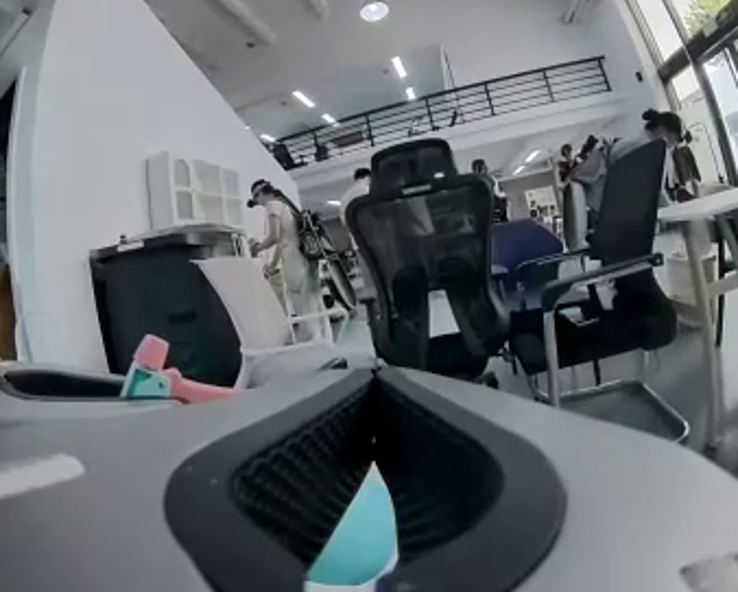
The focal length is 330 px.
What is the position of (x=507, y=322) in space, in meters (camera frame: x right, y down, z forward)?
(0.493, 0.108, 1.152)

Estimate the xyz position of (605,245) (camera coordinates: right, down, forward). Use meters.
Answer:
(0.872, -0.143, 1.049)

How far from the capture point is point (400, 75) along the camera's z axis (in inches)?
213.21

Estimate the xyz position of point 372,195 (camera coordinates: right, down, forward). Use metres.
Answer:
(0.011, -0.334, 1.064)

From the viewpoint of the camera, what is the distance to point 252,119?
21.174ft

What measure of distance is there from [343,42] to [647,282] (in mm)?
6917

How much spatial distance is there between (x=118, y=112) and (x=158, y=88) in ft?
1.968

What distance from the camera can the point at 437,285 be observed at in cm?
114.8

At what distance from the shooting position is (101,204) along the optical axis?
188.3 centimetres

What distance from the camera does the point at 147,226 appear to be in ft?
7.610

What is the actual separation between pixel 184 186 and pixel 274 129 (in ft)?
16.247

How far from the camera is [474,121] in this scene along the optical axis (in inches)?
198.80

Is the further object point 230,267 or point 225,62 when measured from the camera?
point 225,62

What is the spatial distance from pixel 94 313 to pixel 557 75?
22.708 ft

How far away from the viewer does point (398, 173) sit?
1.030m

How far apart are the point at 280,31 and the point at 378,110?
2.935 meters

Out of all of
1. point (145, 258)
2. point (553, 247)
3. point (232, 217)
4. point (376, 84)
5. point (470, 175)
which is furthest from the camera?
point (376, 84)

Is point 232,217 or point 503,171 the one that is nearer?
point 232,217

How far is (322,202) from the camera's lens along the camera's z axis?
6.560 meters

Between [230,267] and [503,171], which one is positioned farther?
[503,171]

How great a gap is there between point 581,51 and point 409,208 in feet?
21.003

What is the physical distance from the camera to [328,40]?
535.7 cm

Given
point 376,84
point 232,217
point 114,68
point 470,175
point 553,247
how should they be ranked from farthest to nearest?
point 376,84 > point 232,217 > point 114,68 > point 553,247 > point 470,175
